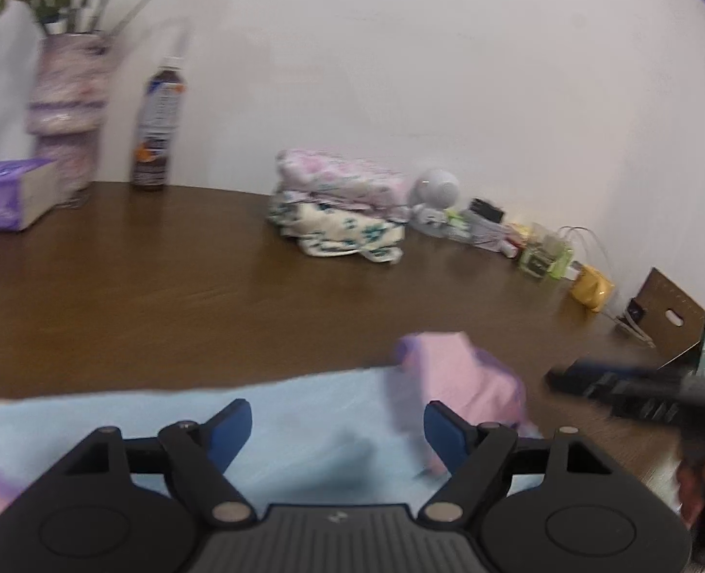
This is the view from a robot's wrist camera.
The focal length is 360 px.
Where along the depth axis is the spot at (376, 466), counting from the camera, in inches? 7.2 inches
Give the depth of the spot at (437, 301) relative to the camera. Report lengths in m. 0.435 metres
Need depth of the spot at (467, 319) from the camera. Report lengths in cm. 41.9 centimetres
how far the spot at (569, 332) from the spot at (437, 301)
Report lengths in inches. 10.9 inches
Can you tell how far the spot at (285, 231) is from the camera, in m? 0.450 metres
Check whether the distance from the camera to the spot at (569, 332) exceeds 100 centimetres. No
